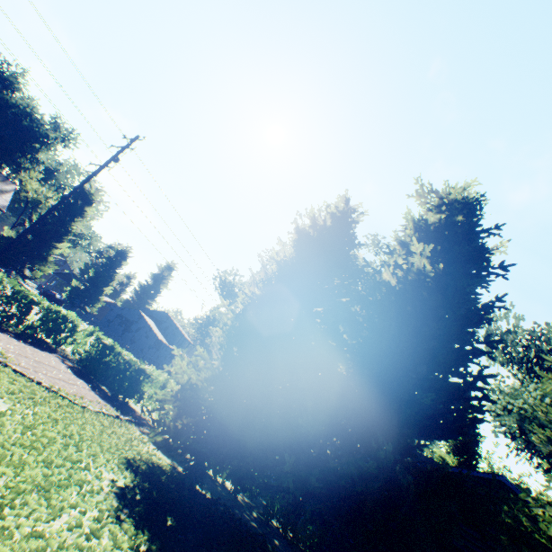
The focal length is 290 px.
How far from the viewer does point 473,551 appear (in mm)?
12303

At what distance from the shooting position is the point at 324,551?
6.76 metres

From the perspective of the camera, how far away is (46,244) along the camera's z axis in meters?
35.1

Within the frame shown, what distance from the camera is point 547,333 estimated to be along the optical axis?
1801 centimetres

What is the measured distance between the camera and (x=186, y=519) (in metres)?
6.59

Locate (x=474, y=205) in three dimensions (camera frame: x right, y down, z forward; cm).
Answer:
(759, -270, 1106)

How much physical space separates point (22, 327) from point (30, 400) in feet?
28.4

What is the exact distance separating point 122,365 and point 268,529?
30.3 ft

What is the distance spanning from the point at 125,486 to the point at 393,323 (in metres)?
7.09

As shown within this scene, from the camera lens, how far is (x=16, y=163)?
4861cm

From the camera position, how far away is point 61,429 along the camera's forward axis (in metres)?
6.88

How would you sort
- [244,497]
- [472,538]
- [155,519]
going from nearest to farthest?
[155,519] → [244,497] → [472,538]

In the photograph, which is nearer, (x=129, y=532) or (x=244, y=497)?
(x=129, y=532)

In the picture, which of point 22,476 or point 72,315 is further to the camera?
point 72,315

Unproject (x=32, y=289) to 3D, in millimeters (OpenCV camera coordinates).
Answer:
(-44407, 2403, 52157)

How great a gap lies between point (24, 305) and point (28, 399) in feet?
26.7

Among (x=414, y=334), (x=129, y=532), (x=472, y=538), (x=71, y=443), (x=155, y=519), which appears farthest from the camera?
(x=472, y=538)

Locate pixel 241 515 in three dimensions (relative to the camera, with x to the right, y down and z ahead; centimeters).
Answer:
(-102, 703, 854)

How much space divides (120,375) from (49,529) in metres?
10.6

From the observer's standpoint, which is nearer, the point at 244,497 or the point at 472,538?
the point at 244,497

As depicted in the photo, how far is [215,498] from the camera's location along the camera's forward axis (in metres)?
8.88

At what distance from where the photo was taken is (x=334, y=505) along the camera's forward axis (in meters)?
6.00

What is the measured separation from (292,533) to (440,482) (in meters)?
5.09
